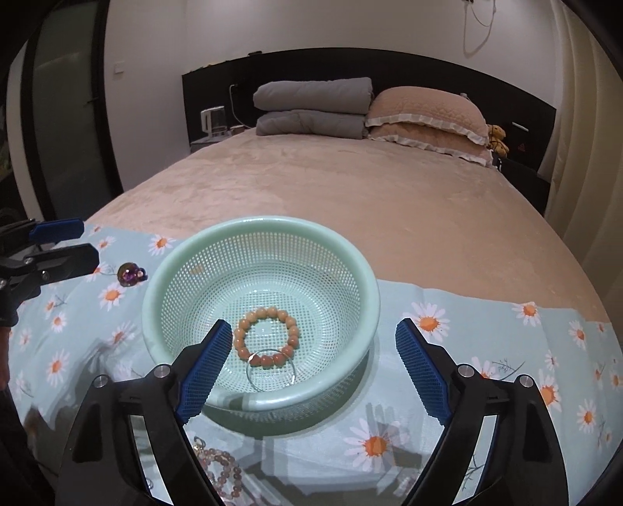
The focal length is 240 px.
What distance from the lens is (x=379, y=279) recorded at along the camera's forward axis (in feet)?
0.973

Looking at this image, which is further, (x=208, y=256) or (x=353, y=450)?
(x=208, y=256)

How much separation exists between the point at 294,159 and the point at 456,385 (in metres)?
0.756

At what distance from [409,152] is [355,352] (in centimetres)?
98.3

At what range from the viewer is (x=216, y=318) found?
24.8 centimetres

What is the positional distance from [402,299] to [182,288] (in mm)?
250

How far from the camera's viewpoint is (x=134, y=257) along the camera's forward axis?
0.339 metres

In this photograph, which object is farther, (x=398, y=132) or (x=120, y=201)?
(x=398, y=132)

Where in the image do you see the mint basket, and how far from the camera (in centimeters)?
[352, 269], 22.3 centimeters

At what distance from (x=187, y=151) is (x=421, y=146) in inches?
78.19

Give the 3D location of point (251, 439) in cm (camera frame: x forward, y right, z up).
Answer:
(15.6, -5.0, -15.3)

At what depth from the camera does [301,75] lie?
4.141 ft

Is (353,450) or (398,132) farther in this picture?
(398,132)

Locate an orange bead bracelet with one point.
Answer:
[265, 337]

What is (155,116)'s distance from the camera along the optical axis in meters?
1.401

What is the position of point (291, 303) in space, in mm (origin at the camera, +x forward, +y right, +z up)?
(270, -21, -51)

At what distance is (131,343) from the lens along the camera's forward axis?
0.684ft

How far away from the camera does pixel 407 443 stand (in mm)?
146

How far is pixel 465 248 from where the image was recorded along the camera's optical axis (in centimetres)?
35.4
